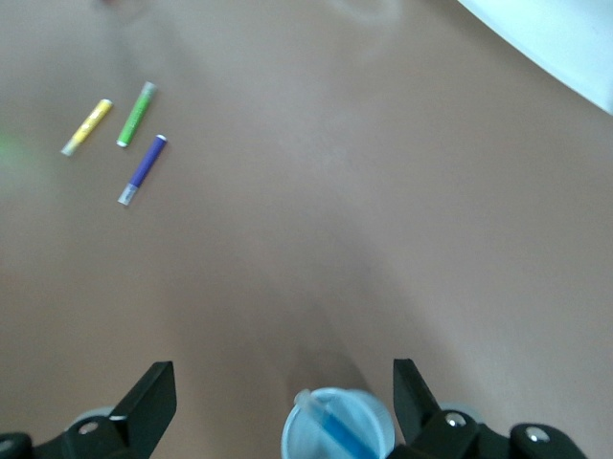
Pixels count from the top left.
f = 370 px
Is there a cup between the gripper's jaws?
Yes, there is one.
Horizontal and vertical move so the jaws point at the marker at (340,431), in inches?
1.6 inches right / 5.7 inches down
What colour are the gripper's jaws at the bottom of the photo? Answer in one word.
Black
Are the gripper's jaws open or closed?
The gripper's jaws are open.
